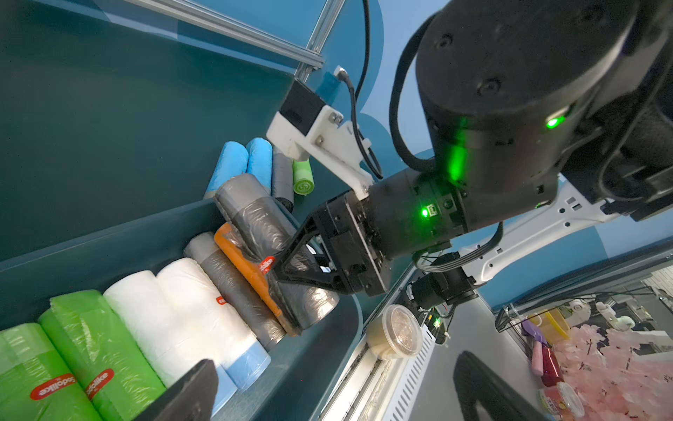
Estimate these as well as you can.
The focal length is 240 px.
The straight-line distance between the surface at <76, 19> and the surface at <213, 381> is 60.9 centimetres.
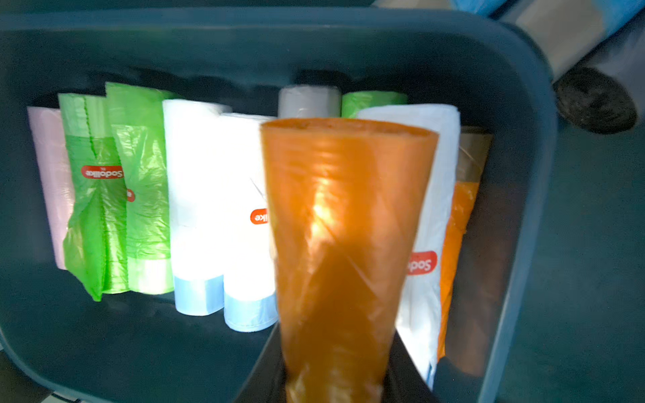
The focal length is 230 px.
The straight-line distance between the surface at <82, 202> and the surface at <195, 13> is 15.8 centimetres.
